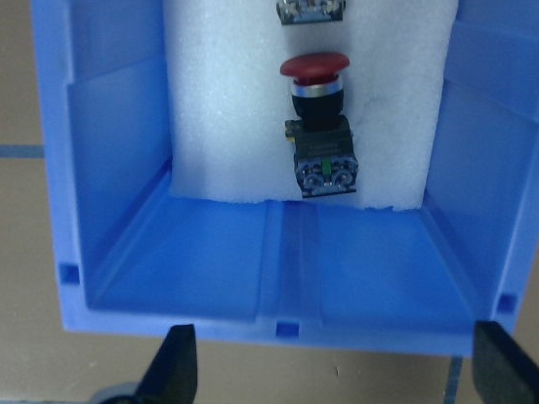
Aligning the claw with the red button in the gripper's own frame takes 0.2in left and 4.0in up.
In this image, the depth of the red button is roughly 9.5in.
